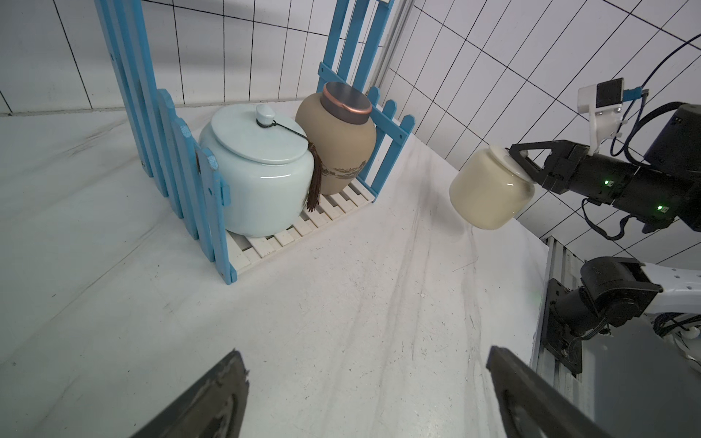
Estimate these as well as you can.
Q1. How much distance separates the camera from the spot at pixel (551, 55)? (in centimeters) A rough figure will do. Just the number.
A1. 57

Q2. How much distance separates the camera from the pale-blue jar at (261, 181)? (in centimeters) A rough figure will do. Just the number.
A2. 25

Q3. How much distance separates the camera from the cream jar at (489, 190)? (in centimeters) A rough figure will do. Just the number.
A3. 41

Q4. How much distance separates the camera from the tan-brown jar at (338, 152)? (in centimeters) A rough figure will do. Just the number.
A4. 34

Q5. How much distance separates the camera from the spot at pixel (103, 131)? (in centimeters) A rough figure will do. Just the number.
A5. 34

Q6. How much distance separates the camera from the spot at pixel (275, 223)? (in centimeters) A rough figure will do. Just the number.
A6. 29

